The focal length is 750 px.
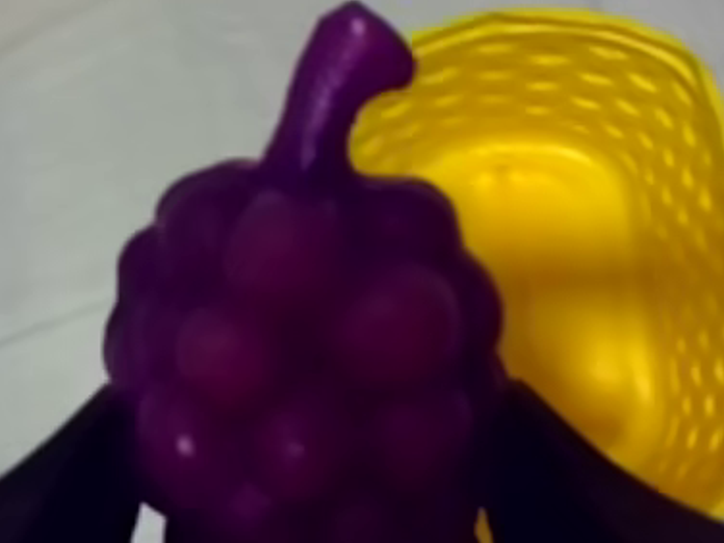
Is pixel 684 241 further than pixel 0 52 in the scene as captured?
No

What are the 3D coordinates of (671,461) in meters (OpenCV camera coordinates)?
(0.138, 0.085, 0.308)

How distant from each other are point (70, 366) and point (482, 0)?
0.316 m

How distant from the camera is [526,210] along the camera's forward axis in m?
0.376

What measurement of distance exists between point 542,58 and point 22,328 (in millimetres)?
329

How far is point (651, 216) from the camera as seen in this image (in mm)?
348

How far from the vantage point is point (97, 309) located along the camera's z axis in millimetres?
411

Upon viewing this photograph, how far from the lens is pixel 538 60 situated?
0.319 meters

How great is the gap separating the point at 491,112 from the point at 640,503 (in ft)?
0.986

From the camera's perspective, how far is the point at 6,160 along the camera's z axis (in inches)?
17.46

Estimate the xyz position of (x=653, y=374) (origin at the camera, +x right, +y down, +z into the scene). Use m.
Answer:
(0.142, 0.051, 0.343)

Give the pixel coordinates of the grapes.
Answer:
(299,339)

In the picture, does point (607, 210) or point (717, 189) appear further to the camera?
point (607, 210)

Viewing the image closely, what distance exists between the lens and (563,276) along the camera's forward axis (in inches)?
14.38

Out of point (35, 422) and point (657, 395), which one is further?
point (35, 422)

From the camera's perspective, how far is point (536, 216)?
0.374m

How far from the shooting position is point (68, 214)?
42.7cm

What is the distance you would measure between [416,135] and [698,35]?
0.176 meters
